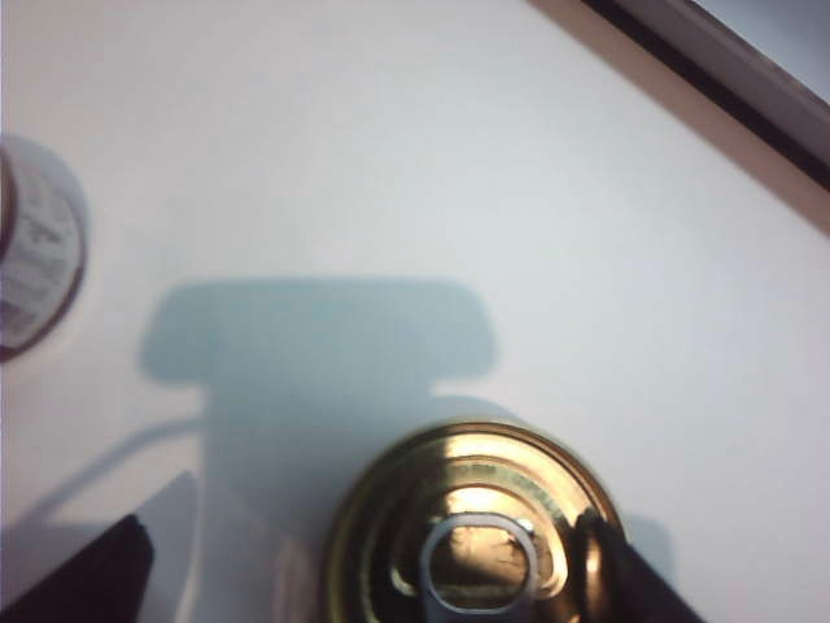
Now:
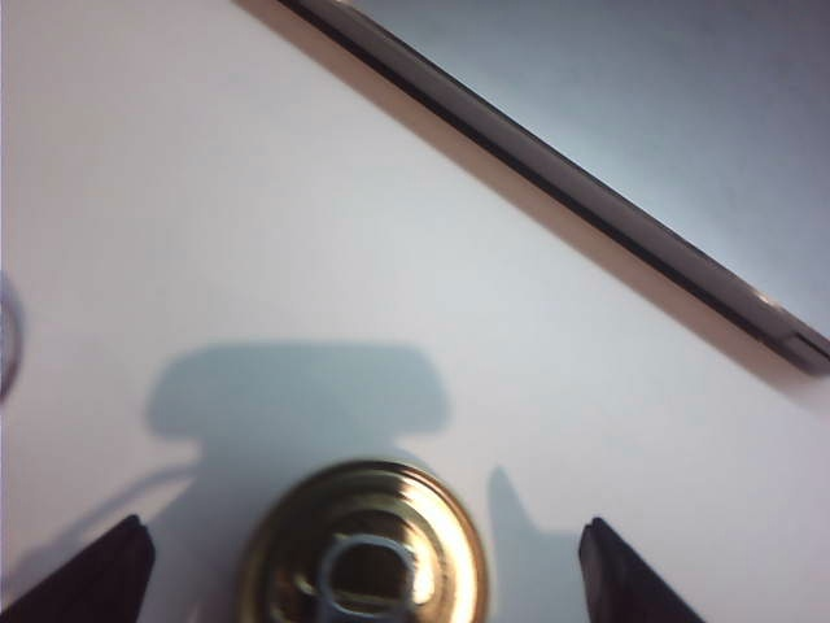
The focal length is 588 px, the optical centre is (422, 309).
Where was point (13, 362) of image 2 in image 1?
[77, 269]
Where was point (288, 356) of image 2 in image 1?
[390, 278]
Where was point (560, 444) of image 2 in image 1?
[712, 400]
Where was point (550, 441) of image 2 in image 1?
[700, 396]
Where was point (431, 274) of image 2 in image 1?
[559, 189]
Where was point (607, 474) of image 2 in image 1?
[768, 439]
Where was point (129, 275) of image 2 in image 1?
[207, 175]
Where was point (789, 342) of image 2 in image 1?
out of view
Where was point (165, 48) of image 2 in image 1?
out of view
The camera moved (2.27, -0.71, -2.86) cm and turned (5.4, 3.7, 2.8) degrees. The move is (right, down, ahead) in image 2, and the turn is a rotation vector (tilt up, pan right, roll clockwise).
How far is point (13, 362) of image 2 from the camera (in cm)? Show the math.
In image 1: (77, 269)
Lens distortion: small
Corrected for the turn = (77, 269) rotated by (-5.4, -3.7, -2.8) degrees = (24, 343)
Disparity in y = 343 - 362 = -19 px
Pixels from centre = 343 - 309 = 34 px
Depth = (focal length · move down - pixels from centre · move ahead) / disparity = (588 · (-0.71) - 34 · (-2.86)) / (-19) = (-417.48 - (-97.24)) / (-19) = -320.24 / (-19) = 16.9 cm
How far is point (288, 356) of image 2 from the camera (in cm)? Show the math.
In image 1: (390, 278)
Lens distortion: small
Corrected for the turn = (390, 278) rotated by (-5.4, -3.7, -2.8) degrees = (352, 336)
Disparity in x = 352 - 288 = 64 px
Pixels from centre = 352 - 422 = -70 px
Depth = (focal length · move right - pixels from centre · move ahead) / disparity = (588 · 2.27 - (-70) · (-2.86)) / 64 = (1334.76 - 200.2) / 64 = 1134.56 / 64 = 17.7 cm
